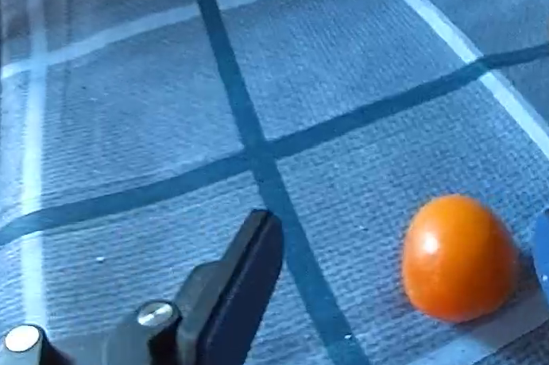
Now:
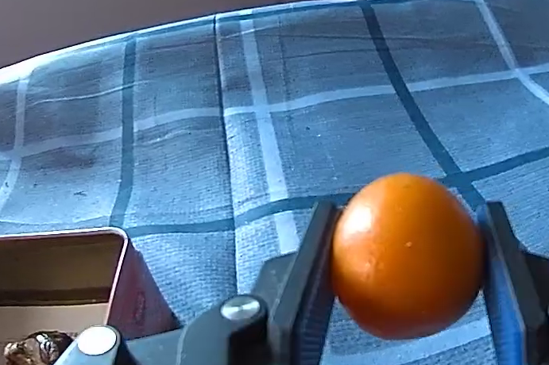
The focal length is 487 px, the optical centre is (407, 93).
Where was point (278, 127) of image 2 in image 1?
[51, 90]
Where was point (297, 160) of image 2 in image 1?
[61, 145]
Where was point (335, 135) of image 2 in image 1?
[113, 89]
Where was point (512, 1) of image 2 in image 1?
out of view
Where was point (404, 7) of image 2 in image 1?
out of view
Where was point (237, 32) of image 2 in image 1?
out of view
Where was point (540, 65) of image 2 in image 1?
out of view
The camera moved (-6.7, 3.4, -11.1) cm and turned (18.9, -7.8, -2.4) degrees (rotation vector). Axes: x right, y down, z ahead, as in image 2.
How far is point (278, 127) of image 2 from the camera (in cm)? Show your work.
In image 1: (51, 90)
Lens distortion: too large to triangulate
Depth ≈ 32.4 cm
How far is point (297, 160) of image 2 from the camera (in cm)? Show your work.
In image 1: (61, 145)
Lens distortion: too large to triangulate
Depth ≈ 29.3 cm
